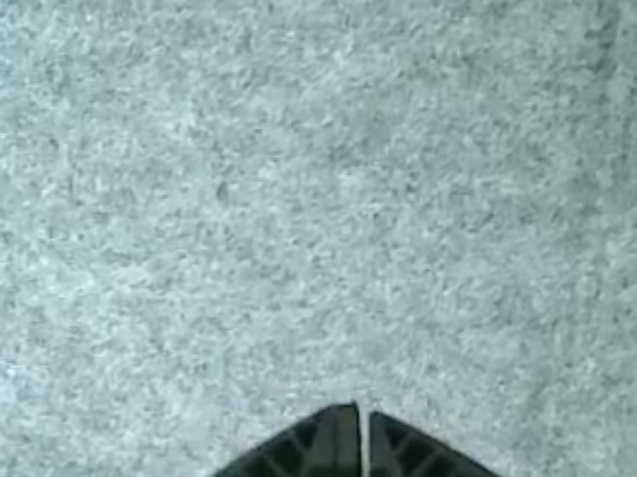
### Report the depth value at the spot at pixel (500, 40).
Approximately 247 millimetres

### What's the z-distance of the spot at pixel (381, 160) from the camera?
Approximately 257 millimetres

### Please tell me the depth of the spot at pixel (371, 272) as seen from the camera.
Approximately 260 millimetres

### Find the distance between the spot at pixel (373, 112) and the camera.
Approximately 257 millimetres

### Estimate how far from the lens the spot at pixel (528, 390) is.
Approximately 250 millimetres

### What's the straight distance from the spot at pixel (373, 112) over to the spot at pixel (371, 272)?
Approximately 42 millimetres

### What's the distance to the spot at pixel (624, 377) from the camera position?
Approximately 242 millimetres

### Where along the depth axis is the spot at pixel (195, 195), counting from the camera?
Approximately 274 millimetres

